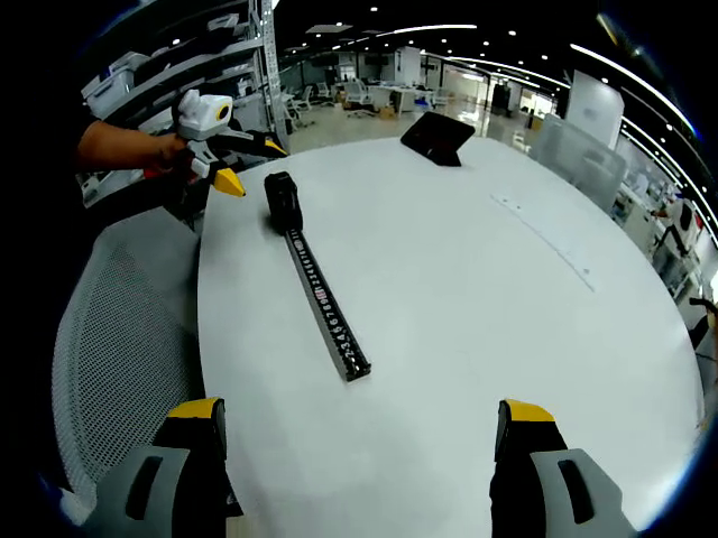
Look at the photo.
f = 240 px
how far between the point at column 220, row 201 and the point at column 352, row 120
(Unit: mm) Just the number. 3724
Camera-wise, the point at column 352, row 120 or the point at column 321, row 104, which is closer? point at column 352, row 120
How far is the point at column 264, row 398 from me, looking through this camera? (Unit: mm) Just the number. 199
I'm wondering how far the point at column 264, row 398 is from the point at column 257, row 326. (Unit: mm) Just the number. 86
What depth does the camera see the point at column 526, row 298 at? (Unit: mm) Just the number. 265
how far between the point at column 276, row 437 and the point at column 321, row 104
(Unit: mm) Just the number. 5617
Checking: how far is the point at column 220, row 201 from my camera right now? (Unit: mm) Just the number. 457
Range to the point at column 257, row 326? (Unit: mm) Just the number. 252
